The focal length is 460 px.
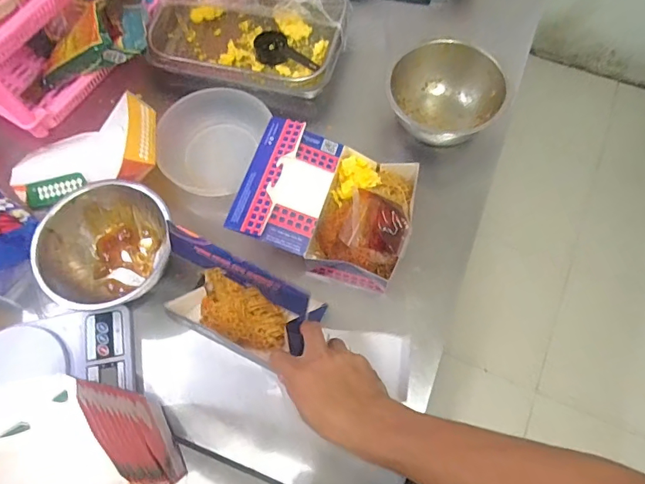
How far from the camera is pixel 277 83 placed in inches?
27.03

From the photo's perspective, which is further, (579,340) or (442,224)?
(579,340)

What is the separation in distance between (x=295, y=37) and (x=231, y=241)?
0.359 meters

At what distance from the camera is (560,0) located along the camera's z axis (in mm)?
1488

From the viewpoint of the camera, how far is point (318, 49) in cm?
74.2

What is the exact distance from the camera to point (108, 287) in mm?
627

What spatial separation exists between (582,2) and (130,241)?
1.593 m

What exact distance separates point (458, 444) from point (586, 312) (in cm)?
122.7

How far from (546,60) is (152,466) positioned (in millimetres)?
1802

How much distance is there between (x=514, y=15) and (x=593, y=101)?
110.3 centimetres

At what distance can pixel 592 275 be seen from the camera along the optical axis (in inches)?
54.38

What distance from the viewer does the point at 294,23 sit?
29.84 inches

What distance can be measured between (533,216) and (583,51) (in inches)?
25.54

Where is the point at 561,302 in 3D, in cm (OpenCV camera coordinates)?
(74.2, 18.6, 141.3)

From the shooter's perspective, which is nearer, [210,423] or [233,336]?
[233,336]

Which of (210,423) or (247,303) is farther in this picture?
(210,423)

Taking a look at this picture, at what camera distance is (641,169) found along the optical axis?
1518 millimetres

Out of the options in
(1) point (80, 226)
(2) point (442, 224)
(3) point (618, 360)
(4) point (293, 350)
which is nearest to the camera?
(4) point (293, 350)

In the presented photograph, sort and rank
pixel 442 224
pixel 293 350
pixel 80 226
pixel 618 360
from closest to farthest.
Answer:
pixel 293 350 → pixel 80 226 → pixel 442 224 → pixel 618 360

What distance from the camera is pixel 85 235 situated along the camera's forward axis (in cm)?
62.0

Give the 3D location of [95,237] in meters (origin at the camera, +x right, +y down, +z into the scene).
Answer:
(-0.315, -0.006, 0.634)

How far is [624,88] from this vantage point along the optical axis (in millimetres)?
1581

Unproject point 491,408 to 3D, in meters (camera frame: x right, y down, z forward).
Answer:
(0.466, 0.458, 1.257)
